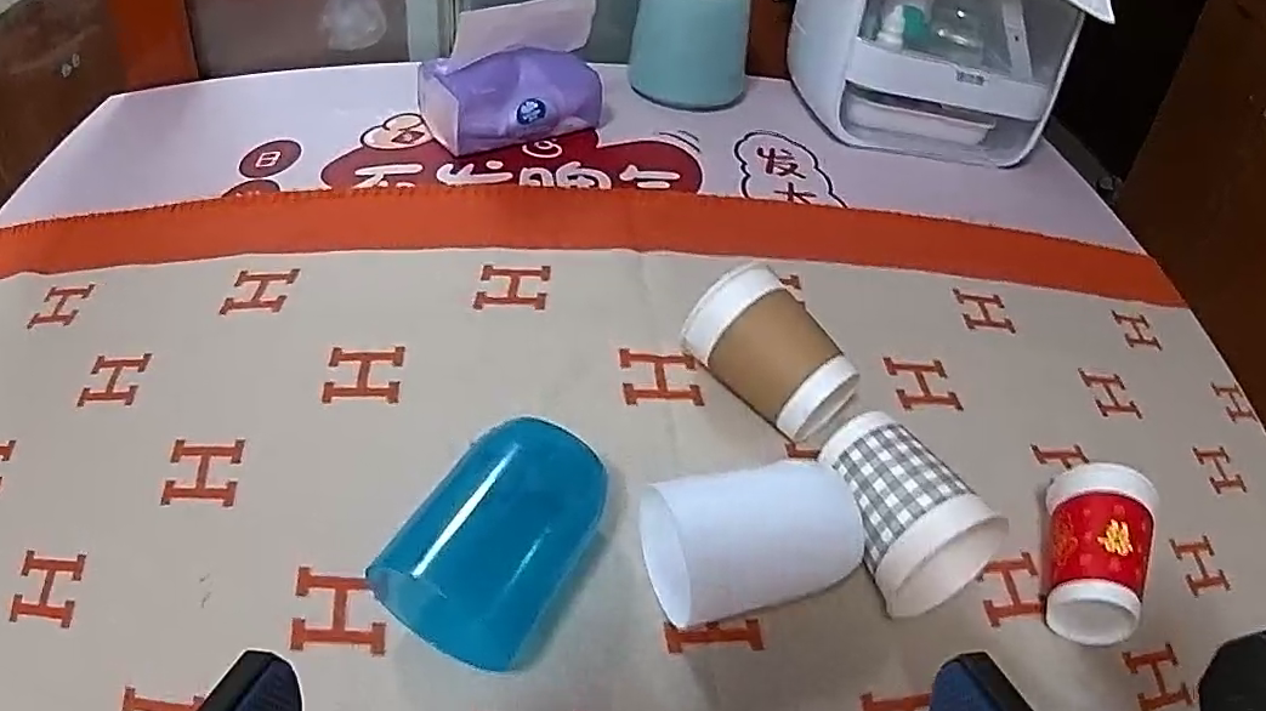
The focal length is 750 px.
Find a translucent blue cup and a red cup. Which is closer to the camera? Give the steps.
Translucent blue cup: at (487, 558), depth ≈ 29.5 cm
Red cup: at (1100, 504), depth ≈ 32.5 cm
Compare the depths: 29.5 < 32.5
Closer: translucent blue cup
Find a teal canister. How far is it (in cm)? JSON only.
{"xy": [688, 38], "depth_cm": 59.3}
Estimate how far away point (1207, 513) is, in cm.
40.1
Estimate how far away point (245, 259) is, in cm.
47.1
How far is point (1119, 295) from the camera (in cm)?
54.8
